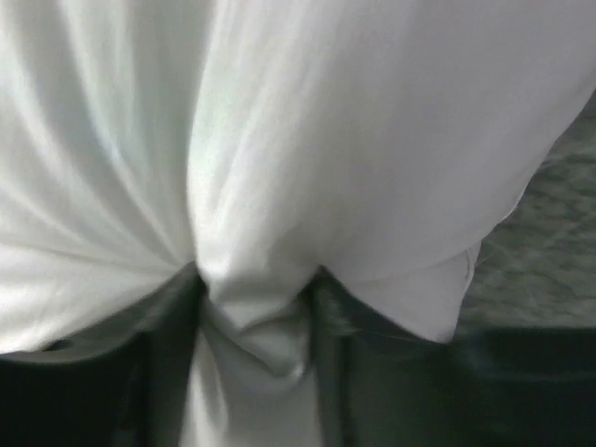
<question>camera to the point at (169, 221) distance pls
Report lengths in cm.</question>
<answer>I'd estimate 14.2 centimetres.</answer>
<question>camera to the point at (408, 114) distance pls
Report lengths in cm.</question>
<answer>I'd estimate 14.2 centimetres.</answer>
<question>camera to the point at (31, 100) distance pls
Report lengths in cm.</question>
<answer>I'd estimate 13.5 centimetres.</answer>
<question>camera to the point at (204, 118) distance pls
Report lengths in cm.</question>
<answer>I'd estimate 13.0 centimetres.</answer>
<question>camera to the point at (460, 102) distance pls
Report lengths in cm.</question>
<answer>I'd estimate 14.9 centimetres.</answer>
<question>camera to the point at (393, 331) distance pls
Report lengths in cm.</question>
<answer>I'd estimate 8.4 centimetres.</answer>
